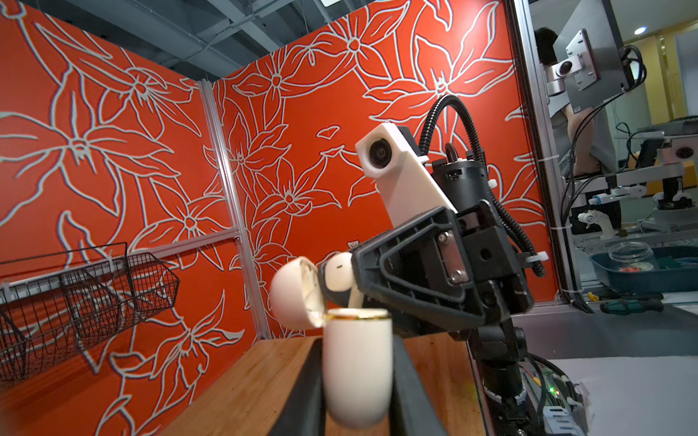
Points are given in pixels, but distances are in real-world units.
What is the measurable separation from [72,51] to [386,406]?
93.3 centimetres

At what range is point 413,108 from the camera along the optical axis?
2.447ft

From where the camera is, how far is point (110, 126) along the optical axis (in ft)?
2.036

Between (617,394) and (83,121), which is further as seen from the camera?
(83,121)

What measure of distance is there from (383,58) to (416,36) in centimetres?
10.7

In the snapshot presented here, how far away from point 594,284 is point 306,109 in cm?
101.7

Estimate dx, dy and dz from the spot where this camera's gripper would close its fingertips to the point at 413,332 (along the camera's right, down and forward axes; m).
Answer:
(0.037, 0.019, 0.054)

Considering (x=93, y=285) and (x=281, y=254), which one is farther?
(x=281, y=254)

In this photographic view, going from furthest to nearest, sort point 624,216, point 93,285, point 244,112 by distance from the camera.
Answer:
point 624,216
point 244,112
point 93,285

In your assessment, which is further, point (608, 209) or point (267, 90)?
point (608, 209)

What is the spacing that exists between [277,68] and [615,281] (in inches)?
46.24

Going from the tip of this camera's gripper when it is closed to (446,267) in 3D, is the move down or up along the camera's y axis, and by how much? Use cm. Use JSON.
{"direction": "up", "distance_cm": 2.0}

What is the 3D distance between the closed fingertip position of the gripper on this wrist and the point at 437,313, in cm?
4.8

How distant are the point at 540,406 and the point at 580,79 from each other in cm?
71.6

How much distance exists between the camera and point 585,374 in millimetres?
447

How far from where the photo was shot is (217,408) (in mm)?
604

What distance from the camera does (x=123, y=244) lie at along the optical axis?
1.965 feet

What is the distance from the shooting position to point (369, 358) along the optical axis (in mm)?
69

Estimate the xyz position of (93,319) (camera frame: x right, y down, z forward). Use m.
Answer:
(-0.546, 0.216, 0.511)

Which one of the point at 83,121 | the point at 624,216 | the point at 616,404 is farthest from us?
the point at 624,216

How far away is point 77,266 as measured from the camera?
0.509 metres

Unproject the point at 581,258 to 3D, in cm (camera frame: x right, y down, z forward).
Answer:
(76.5, 15.6, 82.6)

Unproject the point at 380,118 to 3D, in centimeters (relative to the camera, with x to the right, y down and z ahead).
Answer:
(8.1, -26.9, 77.5)

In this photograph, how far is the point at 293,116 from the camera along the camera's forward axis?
853mm

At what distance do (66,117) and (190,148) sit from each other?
11.59 inches

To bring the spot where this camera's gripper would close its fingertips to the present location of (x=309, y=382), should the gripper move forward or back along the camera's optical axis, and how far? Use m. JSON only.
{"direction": "back", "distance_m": 0.023}

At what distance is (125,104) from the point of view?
2.176 feet
